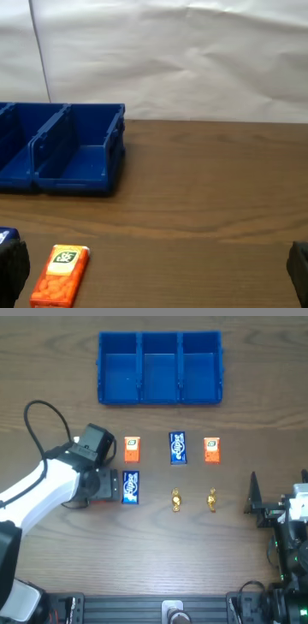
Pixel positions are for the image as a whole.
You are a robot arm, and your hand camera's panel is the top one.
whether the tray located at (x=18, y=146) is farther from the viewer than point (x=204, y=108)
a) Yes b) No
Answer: b
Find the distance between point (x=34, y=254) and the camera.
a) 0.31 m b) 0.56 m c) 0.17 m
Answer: a
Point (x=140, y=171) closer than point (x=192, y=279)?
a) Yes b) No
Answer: b
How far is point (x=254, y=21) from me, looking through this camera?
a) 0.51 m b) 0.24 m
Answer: a
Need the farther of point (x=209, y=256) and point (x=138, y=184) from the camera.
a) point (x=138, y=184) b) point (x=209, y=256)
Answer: a
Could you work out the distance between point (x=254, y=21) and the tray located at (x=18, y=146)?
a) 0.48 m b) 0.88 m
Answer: a
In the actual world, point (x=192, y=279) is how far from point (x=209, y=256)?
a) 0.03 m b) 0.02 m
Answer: a
